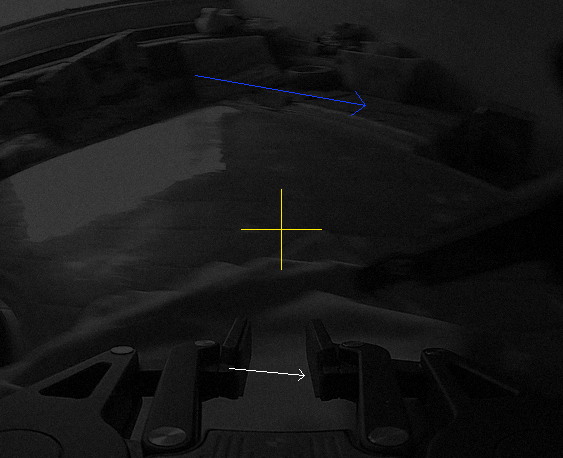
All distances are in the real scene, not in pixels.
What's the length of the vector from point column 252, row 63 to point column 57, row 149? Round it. 1.3m
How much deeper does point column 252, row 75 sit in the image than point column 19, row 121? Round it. 0.7m
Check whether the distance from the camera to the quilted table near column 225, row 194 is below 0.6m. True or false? true
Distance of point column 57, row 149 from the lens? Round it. 1.5m
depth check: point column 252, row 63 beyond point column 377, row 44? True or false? true
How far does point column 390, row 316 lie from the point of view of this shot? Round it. 0.2m
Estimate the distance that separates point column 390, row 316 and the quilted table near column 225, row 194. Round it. 0.2m
